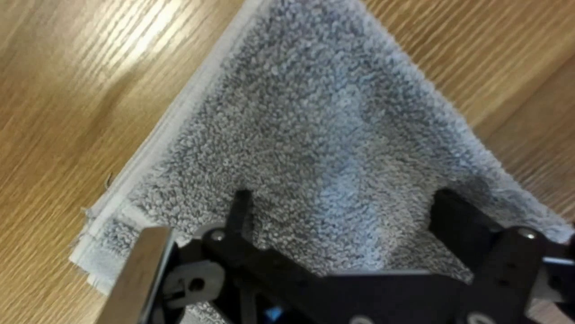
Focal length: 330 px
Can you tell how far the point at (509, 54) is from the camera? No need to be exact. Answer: 5 inches
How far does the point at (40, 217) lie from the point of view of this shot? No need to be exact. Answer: 6 inches
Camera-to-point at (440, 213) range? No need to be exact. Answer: 6 inches
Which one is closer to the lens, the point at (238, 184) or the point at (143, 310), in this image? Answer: the point at (143, 310)
